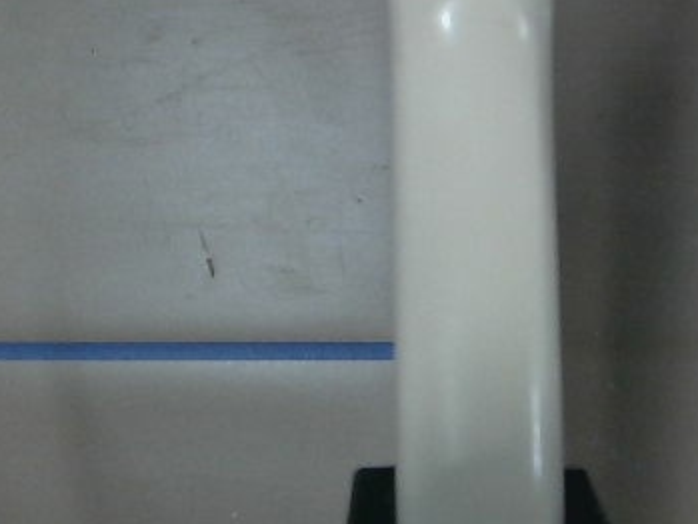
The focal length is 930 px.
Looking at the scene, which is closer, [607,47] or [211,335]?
[607,47]

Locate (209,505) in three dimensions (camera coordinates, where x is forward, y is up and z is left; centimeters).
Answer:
(50.8, -12.8, 7.3)

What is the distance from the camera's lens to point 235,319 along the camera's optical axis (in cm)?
47.3

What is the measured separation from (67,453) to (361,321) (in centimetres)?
17.4

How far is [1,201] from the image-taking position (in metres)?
0.468

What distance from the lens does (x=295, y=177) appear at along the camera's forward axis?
44.7cm

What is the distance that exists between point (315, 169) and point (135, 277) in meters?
0.107

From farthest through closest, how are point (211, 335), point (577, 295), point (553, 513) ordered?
point (211, 335) > point (577, 295) > point (553, 513)

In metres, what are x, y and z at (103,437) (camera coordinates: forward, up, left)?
(0.502, -0.091, 0.128)

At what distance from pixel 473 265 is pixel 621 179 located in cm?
32.4

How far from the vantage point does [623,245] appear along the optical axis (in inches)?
17.23

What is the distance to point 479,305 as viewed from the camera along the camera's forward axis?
0.127 m

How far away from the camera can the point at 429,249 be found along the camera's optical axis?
12.8cm

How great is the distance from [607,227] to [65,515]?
0.324 m

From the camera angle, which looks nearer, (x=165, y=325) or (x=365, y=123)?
(x=365, y=123)

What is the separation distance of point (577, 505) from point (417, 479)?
3.0cm

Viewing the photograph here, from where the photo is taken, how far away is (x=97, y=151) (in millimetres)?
454

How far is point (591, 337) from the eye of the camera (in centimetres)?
45.4

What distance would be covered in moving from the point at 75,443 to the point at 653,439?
299 mm

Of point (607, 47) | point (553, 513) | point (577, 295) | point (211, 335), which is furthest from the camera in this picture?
point (211, 335)

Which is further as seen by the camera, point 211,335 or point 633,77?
point 211,335

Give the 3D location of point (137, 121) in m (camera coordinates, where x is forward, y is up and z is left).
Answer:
(0.447, 0.068, 0.101)

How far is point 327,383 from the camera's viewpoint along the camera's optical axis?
0.478 m
